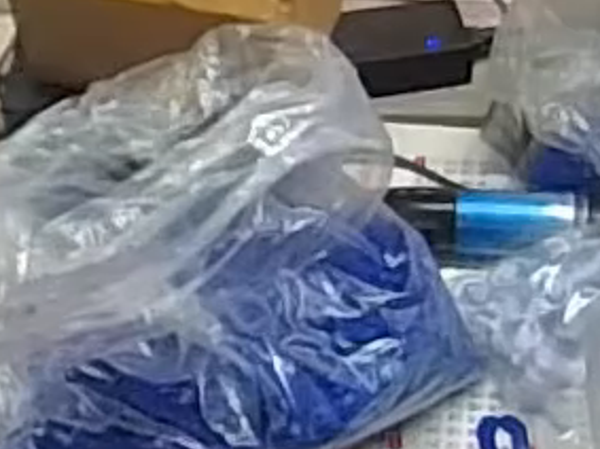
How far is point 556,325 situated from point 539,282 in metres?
0.026

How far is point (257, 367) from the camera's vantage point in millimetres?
572

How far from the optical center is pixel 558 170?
2.503 feet

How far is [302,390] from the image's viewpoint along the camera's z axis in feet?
1.885

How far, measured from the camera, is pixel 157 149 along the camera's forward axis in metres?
0.613

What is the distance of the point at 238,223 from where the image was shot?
547 millimetres

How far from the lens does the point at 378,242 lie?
23.69 inches

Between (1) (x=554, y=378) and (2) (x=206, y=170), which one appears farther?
(1) (x=554, y=378)

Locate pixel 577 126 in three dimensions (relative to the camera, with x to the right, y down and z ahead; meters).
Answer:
(0.156, -0.056, 0.696)

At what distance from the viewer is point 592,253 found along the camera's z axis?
2.315ft

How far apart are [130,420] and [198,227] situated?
0.334 ft

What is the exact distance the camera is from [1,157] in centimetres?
61.1

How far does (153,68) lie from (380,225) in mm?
137

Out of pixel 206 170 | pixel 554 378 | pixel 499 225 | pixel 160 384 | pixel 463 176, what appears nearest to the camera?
pixel 206 170

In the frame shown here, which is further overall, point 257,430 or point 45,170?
point 45,170

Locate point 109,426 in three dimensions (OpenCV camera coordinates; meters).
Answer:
(-0.084, 0.091, 0.572)

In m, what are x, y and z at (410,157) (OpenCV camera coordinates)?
(0.073, -0.044, 0.826)

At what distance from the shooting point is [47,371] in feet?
1.979

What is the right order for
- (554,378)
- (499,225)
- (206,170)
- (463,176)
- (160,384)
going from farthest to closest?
1. (463,176)
2. (499,225)
3. (554,378)
4. (160,384)
5. (206,170)

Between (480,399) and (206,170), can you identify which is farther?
(480,399)

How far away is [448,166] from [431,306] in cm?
21.7

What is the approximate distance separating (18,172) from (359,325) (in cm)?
17.5

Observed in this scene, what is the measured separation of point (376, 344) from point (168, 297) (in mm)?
108
